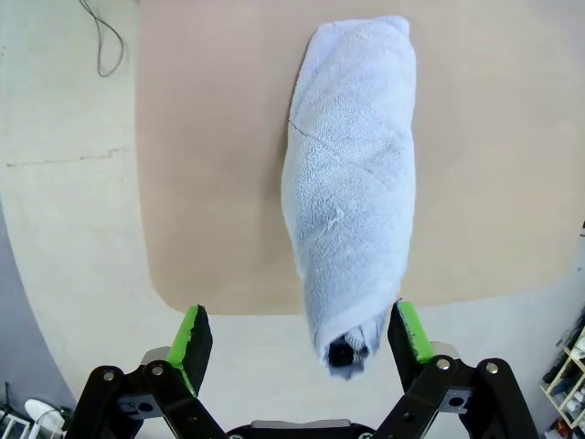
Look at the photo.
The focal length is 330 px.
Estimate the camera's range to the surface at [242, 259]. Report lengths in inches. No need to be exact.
13 inches

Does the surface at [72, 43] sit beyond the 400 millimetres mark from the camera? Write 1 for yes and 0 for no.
1

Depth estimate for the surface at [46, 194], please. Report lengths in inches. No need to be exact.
43 inches

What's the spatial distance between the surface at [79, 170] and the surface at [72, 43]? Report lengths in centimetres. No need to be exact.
49 centimetres

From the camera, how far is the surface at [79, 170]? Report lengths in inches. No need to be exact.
43 inches

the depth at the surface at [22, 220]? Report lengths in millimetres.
1120 millimetres

